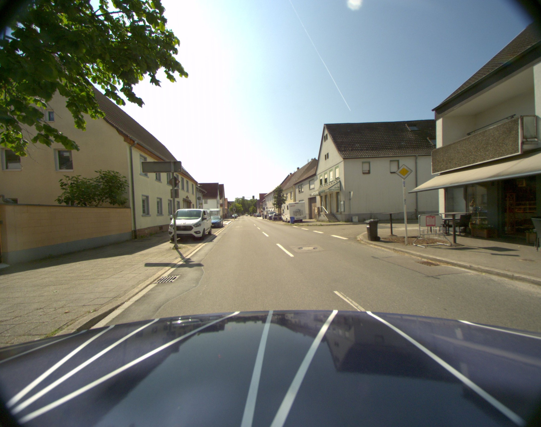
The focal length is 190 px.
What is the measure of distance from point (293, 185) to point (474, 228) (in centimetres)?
3250

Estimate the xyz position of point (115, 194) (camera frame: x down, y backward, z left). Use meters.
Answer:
(-1.19, -10.66, 8.75)

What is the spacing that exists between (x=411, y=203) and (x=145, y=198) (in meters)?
25.2

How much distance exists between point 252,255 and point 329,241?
4.85 meters

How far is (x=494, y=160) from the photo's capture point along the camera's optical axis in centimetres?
705

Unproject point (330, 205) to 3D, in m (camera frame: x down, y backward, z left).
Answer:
(-1.31, -24.25, -7.50)

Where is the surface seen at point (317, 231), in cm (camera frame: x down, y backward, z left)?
(126, -1536, -372)

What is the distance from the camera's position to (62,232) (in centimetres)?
775

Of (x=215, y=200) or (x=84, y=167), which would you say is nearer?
(x=84, y=167)

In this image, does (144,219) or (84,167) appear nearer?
(84,167)

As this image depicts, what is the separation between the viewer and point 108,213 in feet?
33.9

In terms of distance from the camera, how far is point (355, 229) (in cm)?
1504

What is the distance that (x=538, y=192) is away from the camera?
6264mm

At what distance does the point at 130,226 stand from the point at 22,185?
645 cm

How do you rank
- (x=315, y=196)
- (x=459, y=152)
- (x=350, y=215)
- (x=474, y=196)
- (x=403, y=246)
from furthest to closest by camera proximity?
(x=315, y=196), (x=350, y=215), (x=474, y=196), (x=459, y=152), (x=403, y=246)

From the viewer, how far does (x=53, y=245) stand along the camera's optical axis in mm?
7388

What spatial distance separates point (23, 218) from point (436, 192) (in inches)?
611

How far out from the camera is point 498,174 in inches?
260

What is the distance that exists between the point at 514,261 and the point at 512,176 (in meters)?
2.74

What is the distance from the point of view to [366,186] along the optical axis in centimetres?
2024

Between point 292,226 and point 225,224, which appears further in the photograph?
point 225,224

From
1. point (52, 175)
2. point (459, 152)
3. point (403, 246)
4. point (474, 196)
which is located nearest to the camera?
point (403, 246)

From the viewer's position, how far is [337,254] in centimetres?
738
